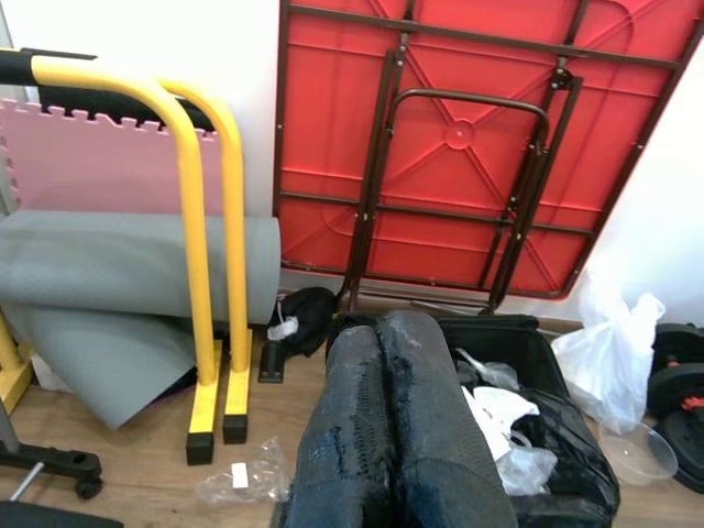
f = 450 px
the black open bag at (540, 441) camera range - 89.3 centimetres.
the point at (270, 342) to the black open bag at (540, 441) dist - 69.0 centimetres.
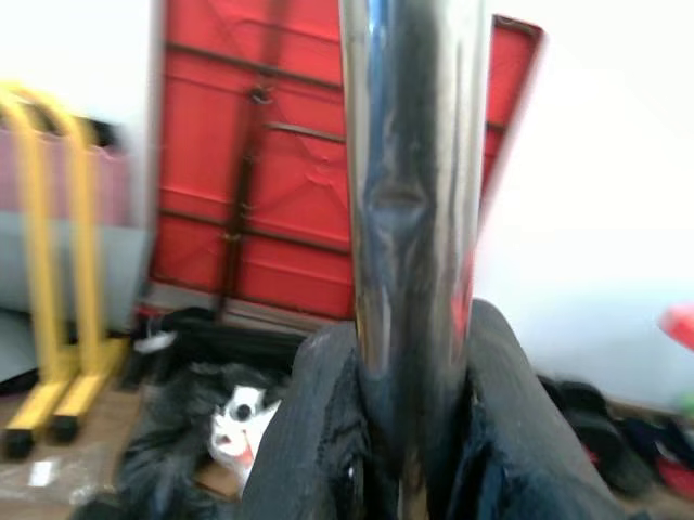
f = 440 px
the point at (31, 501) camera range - 87.2 centimetres.
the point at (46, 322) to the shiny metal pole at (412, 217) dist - 115.6 centimetres.
